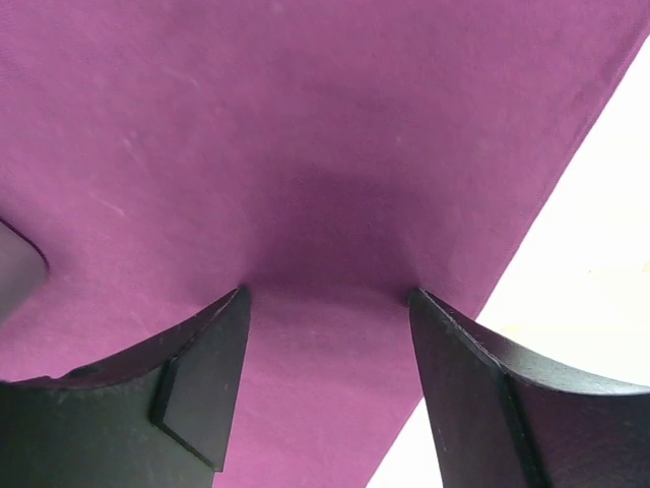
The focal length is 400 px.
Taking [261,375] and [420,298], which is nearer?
[420,298]

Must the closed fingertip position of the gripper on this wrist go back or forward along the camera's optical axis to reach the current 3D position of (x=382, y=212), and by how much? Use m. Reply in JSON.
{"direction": "back", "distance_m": 0.021}

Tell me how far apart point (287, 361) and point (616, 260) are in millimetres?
132

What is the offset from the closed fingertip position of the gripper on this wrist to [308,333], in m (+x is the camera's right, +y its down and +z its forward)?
(-0.008, 0.015, 0.010)

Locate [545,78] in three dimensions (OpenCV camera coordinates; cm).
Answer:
(5.6, -4.5, 10.5)

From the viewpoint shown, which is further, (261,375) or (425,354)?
(261,375)

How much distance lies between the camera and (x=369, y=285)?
0.474 feet

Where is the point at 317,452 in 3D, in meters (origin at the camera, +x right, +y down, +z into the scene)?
(-0.008, 0.106, 0.207)

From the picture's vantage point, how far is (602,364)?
6.71 inches

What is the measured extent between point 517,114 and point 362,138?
44 mm

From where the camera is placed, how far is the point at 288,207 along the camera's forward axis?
129 mm

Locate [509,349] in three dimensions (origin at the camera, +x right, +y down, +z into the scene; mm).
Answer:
(39, 22, 89)

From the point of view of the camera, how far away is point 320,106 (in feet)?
0.363

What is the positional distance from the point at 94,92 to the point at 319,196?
0.070 m

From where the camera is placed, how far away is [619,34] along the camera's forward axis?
0.325 feet

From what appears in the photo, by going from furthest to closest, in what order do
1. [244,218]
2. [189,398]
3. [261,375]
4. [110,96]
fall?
1. [261,375]
2. [244,218]
3. [110,96]
4. [189,398]

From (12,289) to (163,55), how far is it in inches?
3.57

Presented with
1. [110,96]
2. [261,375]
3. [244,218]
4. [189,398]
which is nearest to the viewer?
[189,398]

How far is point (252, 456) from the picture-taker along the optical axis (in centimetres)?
21.2

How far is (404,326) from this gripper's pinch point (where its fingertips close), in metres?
0.032

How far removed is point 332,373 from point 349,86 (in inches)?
4.59

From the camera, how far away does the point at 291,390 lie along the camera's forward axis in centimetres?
17.9

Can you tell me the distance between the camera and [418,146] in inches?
4.58

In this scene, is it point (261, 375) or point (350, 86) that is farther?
point (261, 375)

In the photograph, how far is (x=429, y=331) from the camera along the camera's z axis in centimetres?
12.4

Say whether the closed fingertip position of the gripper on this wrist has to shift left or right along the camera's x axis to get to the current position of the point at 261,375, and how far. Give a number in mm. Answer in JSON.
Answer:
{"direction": "left", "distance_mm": 30}
